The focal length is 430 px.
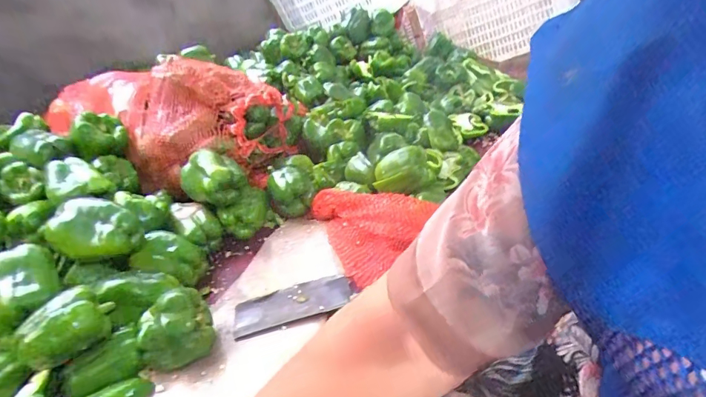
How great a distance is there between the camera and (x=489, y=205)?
23.6 cm

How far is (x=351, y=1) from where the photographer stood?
66.94 inches

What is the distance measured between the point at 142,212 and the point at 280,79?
2.126 feet

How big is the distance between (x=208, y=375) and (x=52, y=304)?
0.661 feet

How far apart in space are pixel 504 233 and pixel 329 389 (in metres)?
0.149

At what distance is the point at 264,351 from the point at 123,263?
0.852ft

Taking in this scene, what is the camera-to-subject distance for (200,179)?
0.723 metres

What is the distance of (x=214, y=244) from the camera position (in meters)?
0.730

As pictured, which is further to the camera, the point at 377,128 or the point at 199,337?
the point at 377,128

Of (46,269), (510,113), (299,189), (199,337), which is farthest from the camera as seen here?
(510,113)

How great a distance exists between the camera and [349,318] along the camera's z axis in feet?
0.968

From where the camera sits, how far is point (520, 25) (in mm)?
1790

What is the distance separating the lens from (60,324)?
50.0cm

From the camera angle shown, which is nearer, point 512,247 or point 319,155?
point 512,247

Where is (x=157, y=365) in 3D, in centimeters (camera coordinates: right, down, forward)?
(-23.7, 20.2, 52.1)

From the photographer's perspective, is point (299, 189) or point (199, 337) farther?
point (299, 189)

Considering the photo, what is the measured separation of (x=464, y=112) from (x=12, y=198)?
3.127 feet

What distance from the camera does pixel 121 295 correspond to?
22.75 inches

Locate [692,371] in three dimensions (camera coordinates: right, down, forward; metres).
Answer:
(0.148, 0.076, 0.188)

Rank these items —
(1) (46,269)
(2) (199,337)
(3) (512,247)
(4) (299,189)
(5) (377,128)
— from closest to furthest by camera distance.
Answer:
(3) (512,247)
(2) (199,337)
(1) (46,269)
(4) (299,189)
(5) (377,128)

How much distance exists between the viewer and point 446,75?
3.810 ft

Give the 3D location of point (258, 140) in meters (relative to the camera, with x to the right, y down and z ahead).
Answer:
(-0.199, -0.123, 0.908)

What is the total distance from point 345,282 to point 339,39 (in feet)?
3.330
